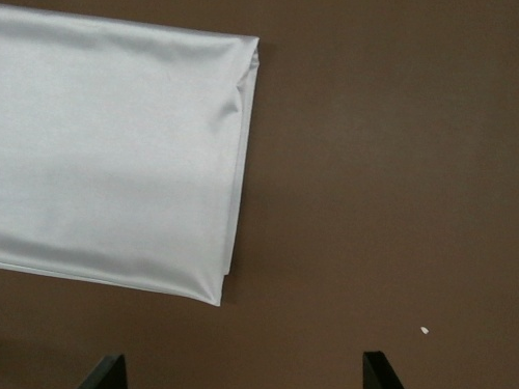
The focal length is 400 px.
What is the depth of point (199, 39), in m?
0.501
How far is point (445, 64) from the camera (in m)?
0.499
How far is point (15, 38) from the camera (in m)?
0.521
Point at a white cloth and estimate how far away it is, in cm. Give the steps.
Position in the image: (93, 132)
Endpoints: (65, 277), (99, 19)
Span in the image = sqrt((99 - 65)^2 + (277 - 19)^2) = 260 px
Physical span ≈ 34.6 cm
Distance from the camera = focal length * physical span / span in the image = 400 * 34.6 / 260 = 53.2 cm
